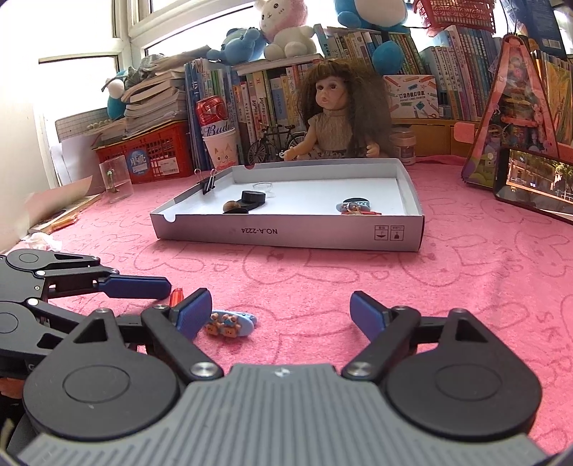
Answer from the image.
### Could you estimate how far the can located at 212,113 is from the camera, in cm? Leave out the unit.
53.6

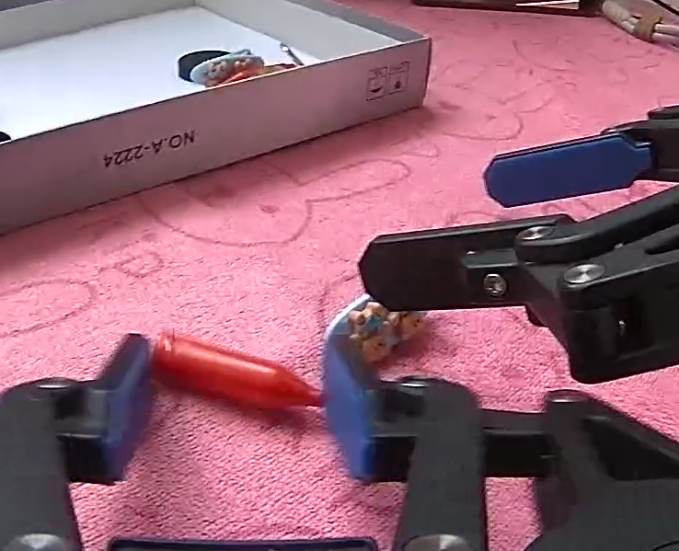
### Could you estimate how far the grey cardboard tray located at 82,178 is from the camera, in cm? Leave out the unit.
22.9

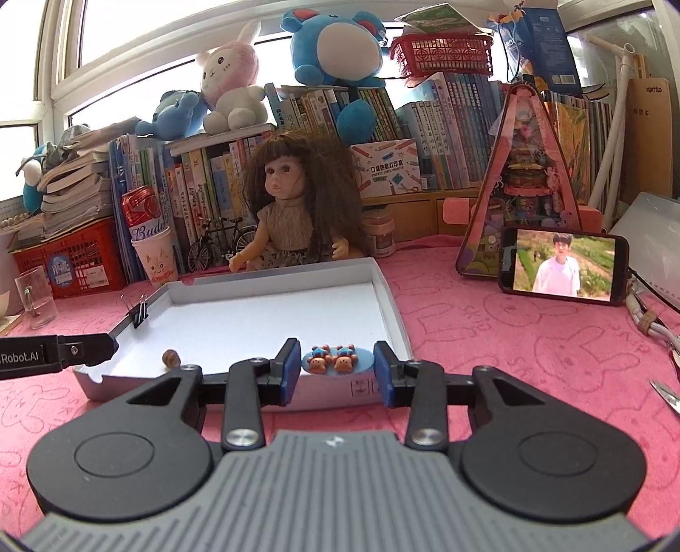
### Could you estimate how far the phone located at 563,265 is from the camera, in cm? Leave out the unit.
29.8

